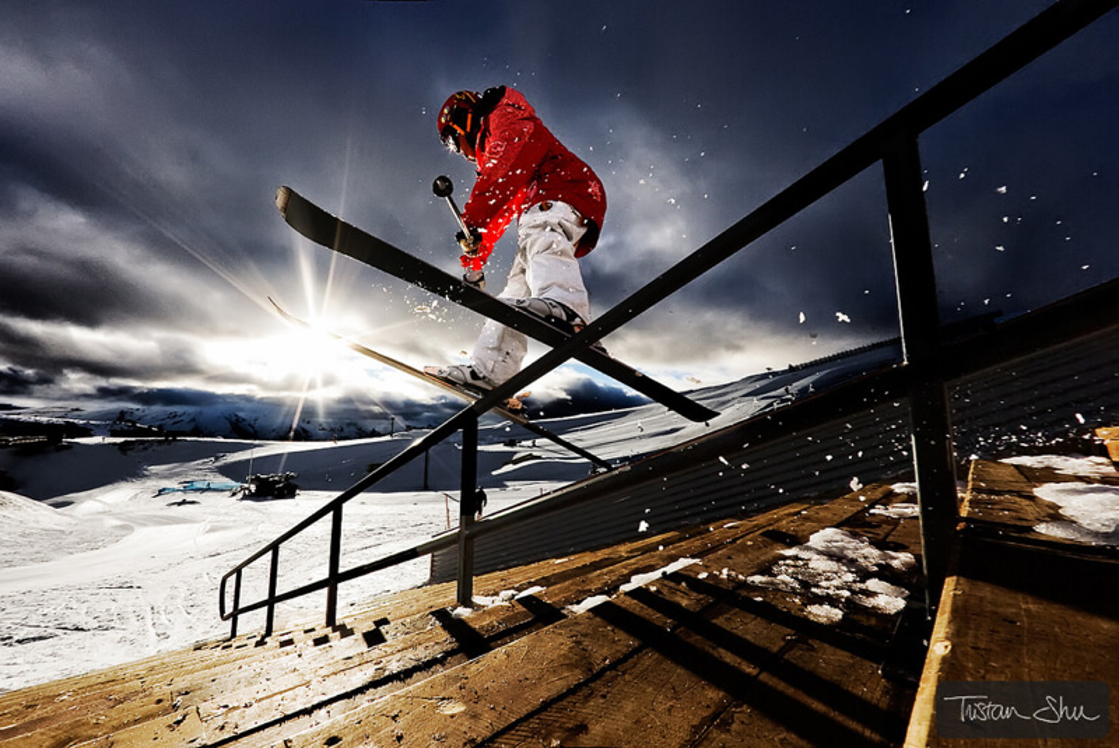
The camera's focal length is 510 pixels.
Prompt: Estimate the red ski jacket at (526, 176)'s real width, not how big it looks in the image. Use feet. No need to be exact. Write numbers in words.
Response: two feet

Prompt: Would a 0.08 feet slot accommodate the metal railing post at (921, 361) widthwise?
Response: no

Prompt: Which object is longer along its longest side, the metal railing post at (921, 361) or the ski boot at (556, 316)?
Response: the metal railing post

